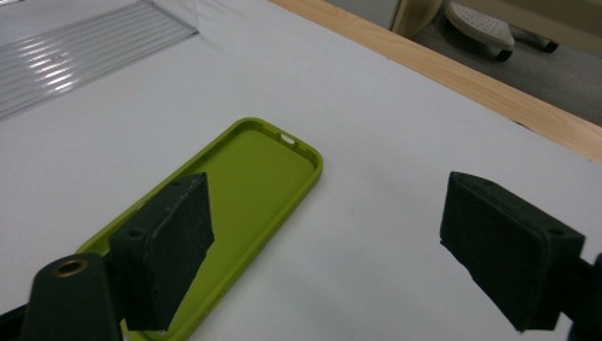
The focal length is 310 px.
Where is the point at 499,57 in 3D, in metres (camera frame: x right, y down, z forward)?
(1.017, -0.576, 1.567)

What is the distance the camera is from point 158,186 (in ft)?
0.65

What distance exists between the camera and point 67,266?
63 millimetres

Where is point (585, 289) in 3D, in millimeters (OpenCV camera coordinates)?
(57, 24, 61)

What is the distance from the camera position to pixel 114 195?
19.8 cm

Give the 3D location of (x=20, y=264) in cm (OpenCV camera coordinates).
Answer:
(-15.2, 5.2, 16.7)

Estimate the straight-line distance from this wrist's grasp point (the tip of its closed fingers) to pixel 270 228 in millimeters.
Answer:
83

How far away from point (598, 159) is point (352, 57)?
0.840 feet

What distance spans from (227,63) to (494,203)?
27.3 cm

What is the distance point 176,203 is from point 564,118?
0.41 metres

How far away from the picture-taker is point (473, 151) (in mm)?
256

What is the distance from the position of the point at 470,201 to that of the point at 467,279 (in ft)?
0.43

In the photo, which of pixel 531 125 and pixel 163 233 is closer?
pixel 163 233

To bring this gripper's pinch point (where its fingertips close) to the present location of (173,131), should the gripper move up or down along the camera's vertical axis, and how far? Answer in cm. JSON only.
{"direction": "up", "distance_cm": 3.6}

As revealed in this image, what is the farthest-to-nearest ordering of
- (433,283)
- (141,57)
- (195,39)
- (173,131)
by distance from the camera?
(195,39) → (141,57) → (173,131) → (433,283)

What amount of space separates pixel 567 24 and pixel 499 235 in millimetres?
1353

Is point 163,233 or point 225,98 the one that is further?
point 225,98

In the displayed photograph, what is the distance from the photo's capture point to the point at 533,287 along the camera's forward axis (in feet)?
0.22

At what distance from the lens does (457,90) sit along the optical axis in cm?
34.3

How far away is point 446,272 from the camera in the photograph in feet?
0.62

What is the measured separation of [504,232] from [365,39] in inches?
14.33

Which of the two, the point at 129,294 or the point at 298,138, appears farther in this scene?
the point at 298,138

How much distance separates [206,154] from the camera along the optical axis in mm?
215

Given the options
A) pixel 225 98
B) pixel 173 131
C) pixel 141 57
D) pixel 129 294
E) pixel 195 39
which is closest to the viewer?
pixel 129 294

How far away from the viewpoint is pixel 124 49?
29.3 centimetres

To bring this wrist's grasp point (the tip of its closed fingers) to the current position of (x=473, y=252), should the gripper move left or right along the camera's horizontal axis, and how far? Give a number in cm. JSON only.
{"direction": "right", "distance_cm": 3.9}

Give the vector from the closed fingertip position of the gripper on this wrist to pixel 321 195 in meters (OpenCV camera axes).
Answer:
(0.006, 0.011, 0.102)
